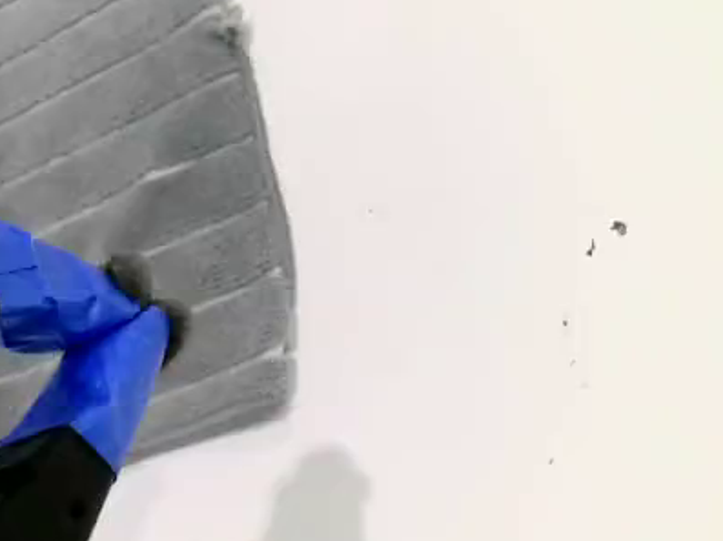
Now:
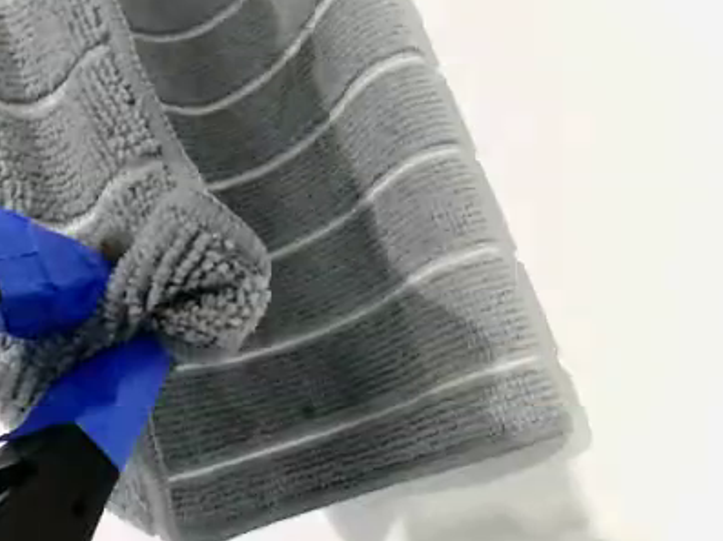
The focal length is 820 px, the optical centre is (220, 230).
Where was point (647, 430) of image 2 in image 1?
[187, 454]
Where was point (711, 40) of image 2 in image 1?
[299, 227]
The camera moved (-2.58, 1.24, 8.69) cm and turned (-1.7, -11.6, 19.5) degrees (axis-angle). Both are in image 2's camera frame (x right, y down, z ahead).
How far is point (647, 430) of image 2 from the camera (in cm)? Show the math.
In image 1: (187, 454)
Lens distortion: small
Corrected for the turn = (187, 454) rotated by (1.7, 11.6, -19.5) degrees = (425, 403)
Shift in x = 425 - 647 = -222 px
Pixels from centre = 425 - 220 = 205 px
Depth = (focal length * move right - pixels from centre * move ahead) / shift = (820 * (-2.58) - 205 * 8.69) / (-222) = (-2115.6 - 1781.45) / (-222) = -3897.05 / (-222) = 17.6 cm
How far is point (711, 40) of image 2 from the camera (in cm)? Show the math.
In image 1: (299, 227)
Lens distortion: small
Corrected for the turn = (299, 227) rotated by (1.7, 11.6, -19.5) degrees = (459, 146)
Shift in x = 459 - 711 = -252 px
Pixels from centre = 459 - 220 = 239 px
Depth = (focal length * move right - pixels from centre * move ahead) / shift = (820 * (-2.58) - 239 * 8.69) / (-252) = (-2115.6 - 2076.91) / (-252) = -4192.51 / (-252) = 16.6 cm
